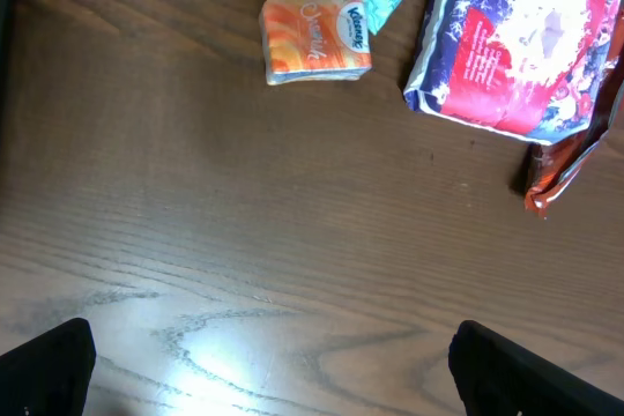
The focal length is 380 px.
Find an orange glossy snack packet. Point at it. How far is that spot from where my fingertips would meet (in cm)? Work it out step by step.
Where the fingertips would meet: at (265, 341), depth ≈ 9.5 cm
Orange glossy snack packet: at (314, 30), depth ≈ 25.6 cm
Forward = object depth − fingertip depth = 25.6 − 9.5 = 16.1 cm
Right of the fingertips ≈ 3.2 cm
Down from the fingertips ≈ -15.6 cm
Distance = √(forward² + right² + down²) = √(16.1² + 3.2² + (-15.6)²) = 22.6 cm
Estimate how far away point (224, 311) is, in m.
0.30
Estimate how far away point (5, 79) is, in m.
0.26
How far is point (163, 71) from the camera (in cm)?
27.3
